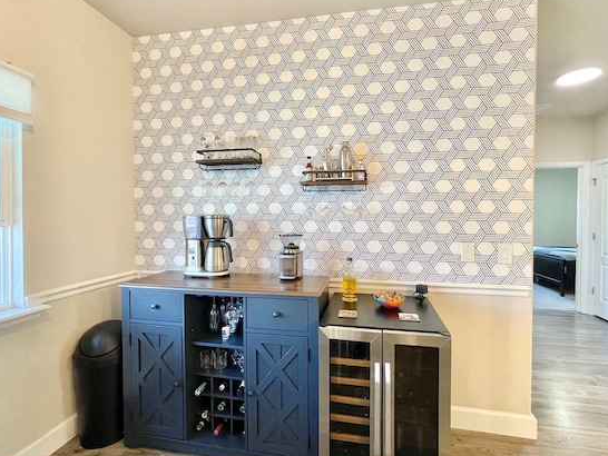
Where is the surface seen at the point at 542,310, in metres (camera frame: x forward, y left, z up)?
(4.84, -3.53, -1.22)

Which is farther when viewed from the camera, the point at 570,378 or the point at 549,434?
the point at 570,378

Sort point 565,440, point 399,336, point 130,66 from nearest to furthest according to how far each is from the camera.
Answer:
1. point 399,336
2. point 565,440
3. point 130,66

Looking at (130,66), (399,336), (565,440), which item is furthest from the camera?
(130,66)

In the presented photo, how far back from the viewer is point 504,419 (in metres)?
2.18

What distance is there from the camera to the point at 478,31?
83.3 inches

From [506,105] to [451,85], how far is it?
370mm

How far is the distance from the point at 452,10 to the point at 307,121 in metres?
1.21

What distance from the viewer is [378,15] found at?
226cm

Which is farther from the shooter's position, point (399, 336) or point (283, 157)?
point (283, 157)

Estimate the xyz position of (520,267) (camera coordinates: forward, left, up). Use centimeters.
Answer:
(212, -140, -25)

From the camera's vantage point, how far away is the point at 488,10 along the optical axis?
209 centimetres

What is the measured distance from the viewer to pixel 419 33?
2201 mm

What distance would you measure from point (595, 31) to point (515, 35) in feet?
3.42

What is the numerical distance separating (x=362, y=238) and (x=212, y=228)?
1.05 m

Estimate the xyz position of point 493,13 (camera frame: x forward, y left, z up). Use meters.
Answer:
(2.09, -1.24, 1.40)

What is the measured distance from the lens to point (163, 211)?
8.88 feet

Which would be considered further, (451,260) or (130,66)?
(130,66)

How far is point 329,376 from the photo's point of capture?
1.77m

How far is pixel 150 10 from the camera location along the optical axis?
7.66 feet

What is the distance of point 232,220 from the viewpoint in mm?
2579

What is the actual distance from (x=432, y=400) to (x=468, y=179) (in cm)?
137

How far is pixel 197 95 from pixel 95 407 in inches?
88.6
